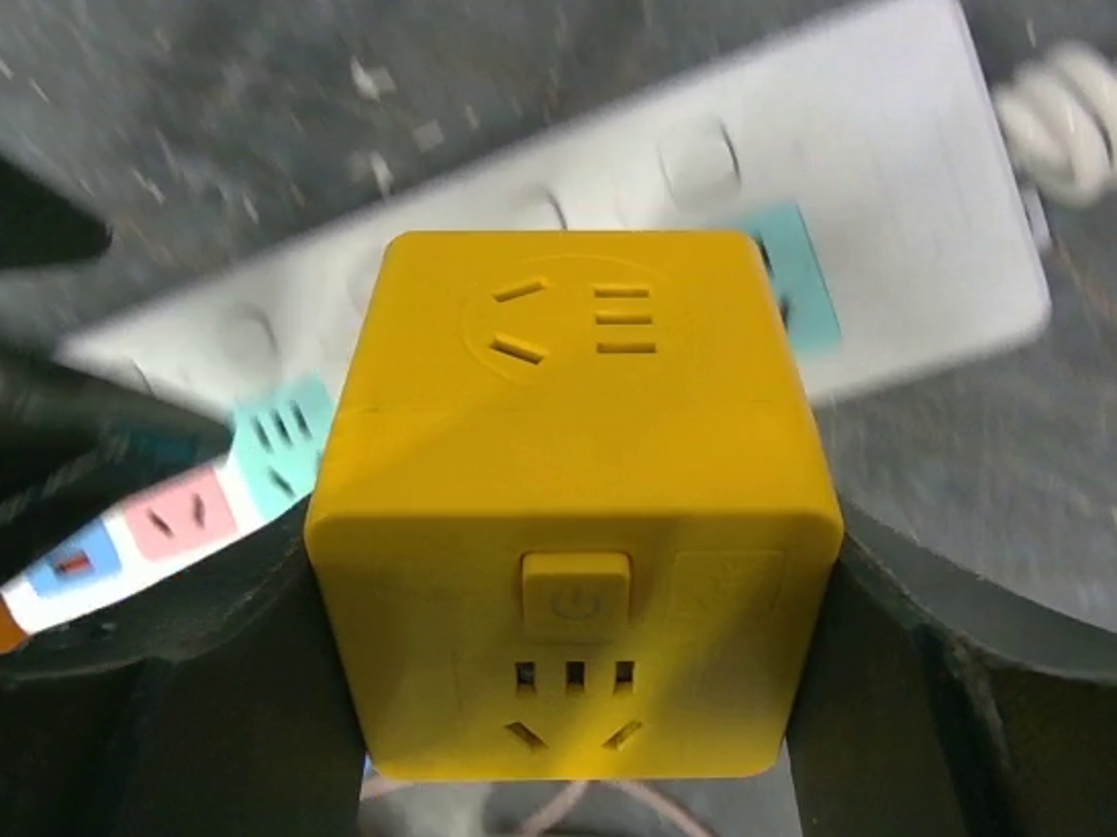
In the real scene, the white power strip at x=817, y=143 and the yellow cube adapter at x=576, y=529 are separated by 13 cm, point to point.
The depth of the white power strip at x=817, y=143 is 19 cm.
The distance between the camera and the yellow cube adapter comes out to 9 cm.
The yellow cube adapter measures 6 cm across.
